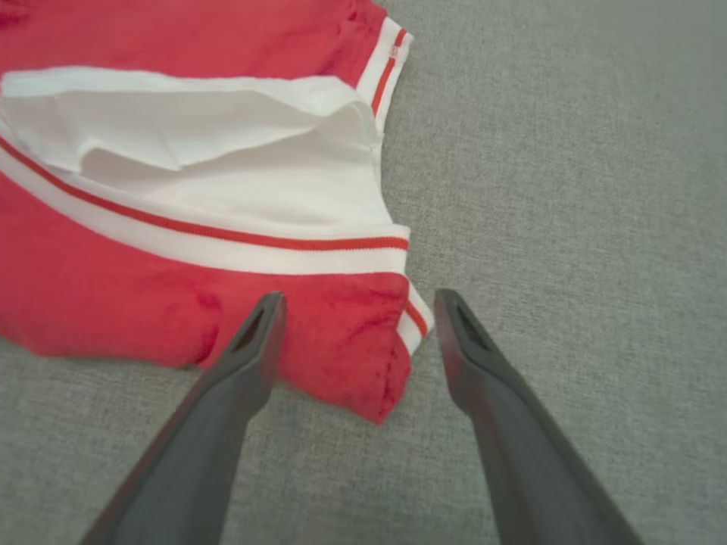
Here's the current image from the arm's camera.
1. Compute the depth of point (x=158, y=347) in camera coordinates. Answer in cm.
Close to 11.2 centimetres.
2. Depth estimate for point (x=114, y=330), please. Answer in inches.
The depth is 4.3 inches.
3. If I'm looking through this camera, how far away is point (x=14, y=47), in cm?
15.4 centimetres.
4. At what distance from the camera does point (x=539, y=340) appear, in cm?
13.7 centimetres from the camera.
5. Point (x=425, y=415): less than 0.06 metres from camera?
Nope
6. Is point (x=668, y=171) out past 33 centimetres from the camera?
Nope
